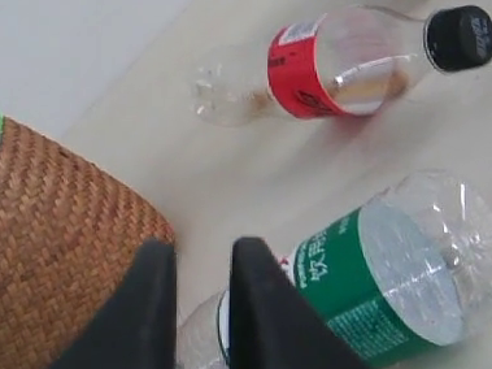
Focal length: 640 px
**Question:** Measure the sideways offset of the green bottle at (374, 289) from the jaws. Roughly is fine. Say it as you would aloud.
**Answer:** right seventy millimetres

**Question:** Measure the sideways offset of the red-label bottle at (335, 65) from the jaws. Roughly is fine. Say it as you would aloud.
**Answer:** right seventy-eight millimetres

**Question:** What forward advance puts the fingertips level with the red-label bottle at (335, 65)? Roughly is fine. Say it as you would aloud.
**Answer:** two hundred forty-five millimetres

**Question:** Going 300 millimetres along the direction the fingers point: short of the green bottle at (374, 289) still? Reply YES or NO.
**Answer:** NO

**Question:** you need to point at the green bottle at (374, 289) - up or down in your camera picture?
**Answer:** down

